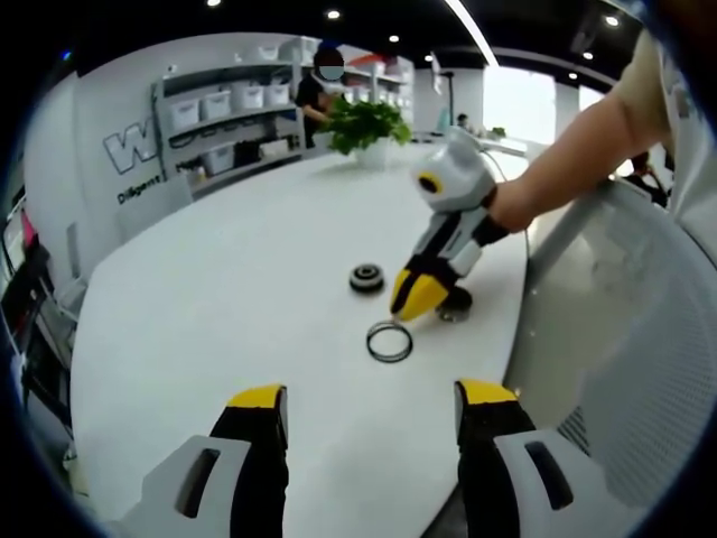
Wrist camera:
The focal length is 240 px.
- plant position in the image: (361,122)
- the spot at (342,200) distance to camera (inches): 22.5
- the spot at (487,254) depth (inches): 13.3
